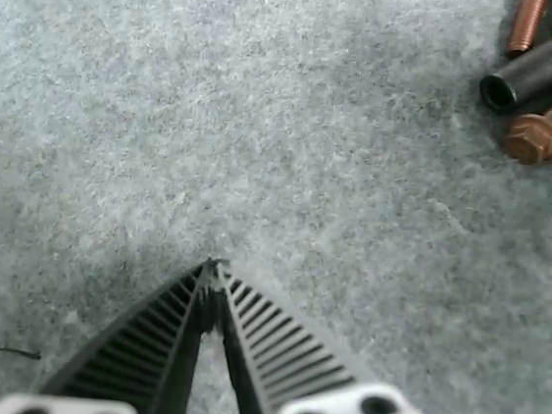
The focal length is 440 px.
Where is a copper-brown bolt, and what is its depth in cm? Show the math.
Position in the image: (528, 138)
Edges: (527, 115), (527, 163)
Apparent span = 163 - 115 = 48 px
True span ≈ 1.7 cm
Depth = focal length × true span / apparent span = 440 × 1.7 / 48 = 15.6 cm
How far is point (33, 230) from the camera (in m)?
0.189
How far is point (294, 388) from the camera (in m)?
0.080
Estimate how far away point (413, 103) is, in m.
0.182
